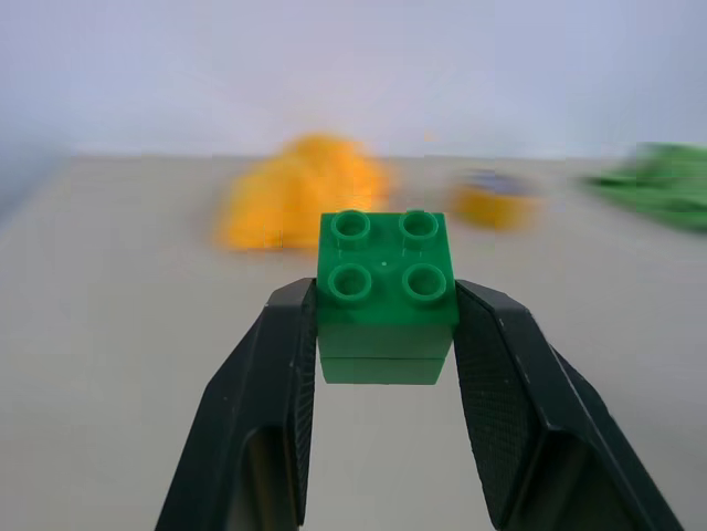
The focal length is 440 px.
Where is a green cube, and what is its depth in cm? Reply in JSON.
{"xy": [387, 297], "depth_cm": 9.5}
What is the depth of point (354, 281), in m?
0.098
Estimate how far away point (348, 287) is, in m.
0.098
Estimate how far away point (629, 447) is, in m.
0.060
